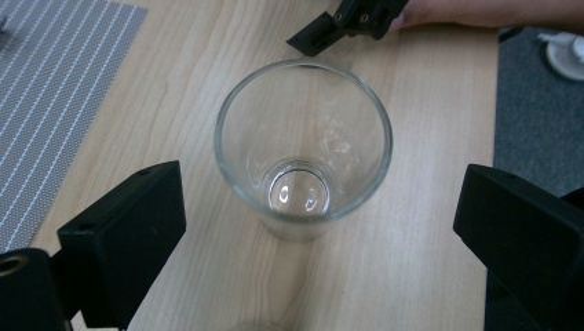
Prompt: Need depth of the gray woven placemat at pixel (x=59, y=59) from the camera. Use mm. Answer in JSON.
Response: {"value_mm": 252}

